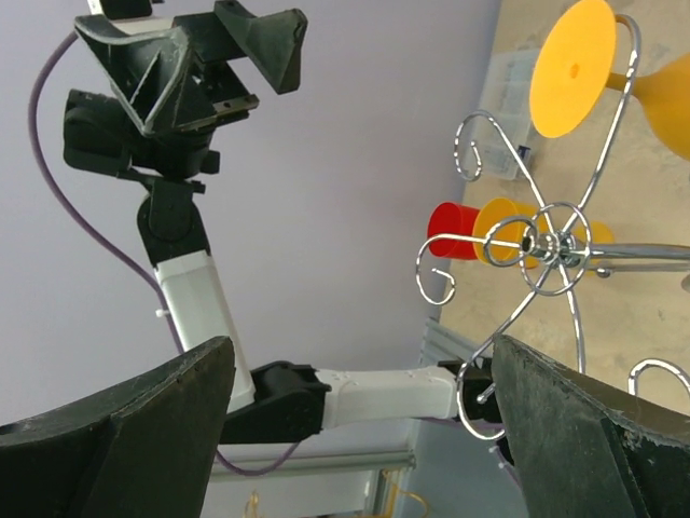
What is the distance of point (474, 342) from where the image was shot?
0.822 metres

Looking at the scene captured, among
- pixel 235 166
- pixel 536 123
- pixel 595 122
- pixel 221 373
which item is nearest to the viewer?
pixel 221 373

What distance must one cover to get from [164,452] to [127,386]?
0.016 m

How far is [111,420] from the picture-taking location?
0.081m

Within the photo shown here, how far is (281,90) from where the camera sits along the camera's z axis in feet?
1.276

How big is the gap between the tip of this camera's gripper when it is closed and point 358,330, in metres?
0.771

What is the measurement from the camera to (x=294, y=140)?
80.3 centimetres

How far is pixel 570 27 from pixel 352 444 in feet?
2.819

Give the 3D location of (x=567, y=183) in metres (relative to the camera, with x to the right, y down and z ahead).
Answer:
(0.325, -0.110, 0.668)

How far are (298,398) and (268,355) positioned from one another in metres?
0.350

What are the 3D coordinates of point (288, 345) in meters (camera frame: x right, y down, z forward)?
(-0.103, 0.160, 0.866)

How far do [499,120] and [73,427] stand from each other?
803 millimetres

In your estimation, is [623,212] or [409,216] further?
[409,216]

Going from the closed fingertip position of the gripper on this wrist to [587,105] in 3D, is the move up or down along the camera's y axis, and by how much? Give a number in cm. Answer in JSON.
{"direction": "up", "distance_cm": 10.9}

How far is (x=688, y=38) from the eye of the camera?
1.733 feet

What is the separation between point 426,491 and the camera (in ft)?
2.984

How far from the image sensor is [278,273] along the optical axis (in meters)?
0.835

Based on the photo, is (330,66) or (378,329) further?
(378,329)

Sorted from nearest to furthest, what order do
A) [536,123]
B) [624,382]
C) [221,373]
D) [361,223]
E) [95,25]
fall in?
[221,373] → [536,123] → [95,25] → [624,382] → [361,223]

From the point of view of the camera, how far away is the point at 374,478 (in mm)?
1002

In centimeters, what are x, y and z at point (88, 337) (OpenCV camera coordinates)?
(-40.3, 12.3, 75.0)

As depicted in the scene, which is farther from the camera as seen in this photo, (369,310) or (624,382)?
(369,310)

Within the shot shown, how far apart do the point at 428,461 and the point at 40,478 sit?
951 mm

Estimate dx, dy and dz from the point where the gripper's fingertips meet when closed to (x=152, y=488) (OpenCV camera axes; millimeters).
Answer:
(-43, 17, -55)

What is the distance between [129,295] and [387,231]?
0.458 metres

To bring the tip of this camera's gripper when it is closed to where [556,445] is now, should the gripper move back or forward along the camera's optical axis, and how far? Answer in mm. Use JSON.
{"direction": "back", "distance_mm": 52}

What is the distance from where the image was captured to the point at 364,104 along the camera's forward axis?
0.832 metres
